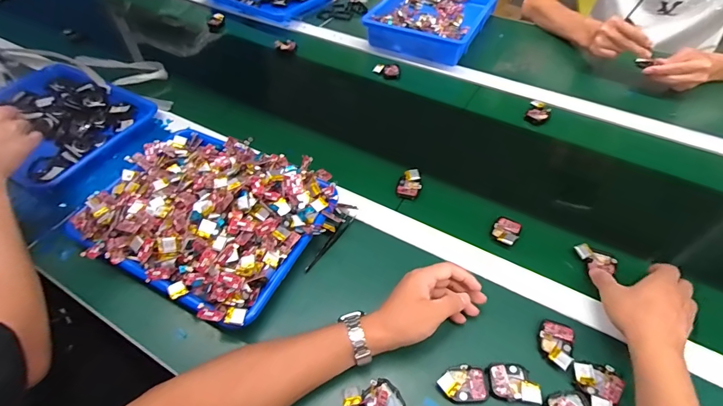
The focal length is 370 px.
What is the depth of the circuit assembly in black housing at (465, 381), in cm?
42.1
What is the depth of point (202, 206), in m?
0.51
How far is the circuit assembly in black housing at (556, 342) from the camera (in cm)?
44.1
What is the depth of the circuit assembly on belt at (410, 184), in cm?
60.8
